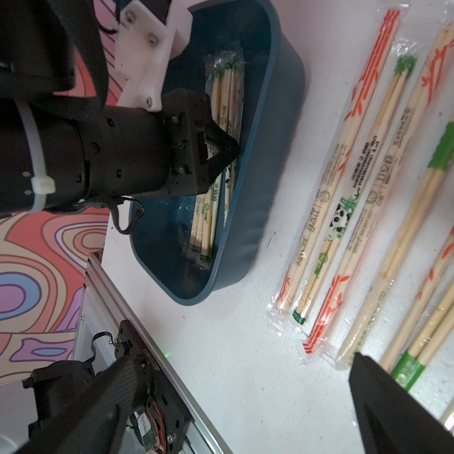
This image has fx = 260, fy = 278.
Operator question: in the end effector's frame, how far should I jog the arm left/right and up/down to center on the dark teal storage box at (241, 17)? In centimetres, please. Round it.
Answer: left by 1 / up by 14
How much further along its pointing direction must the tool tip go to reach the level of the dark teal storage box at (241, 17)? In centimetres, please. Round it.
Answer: 20
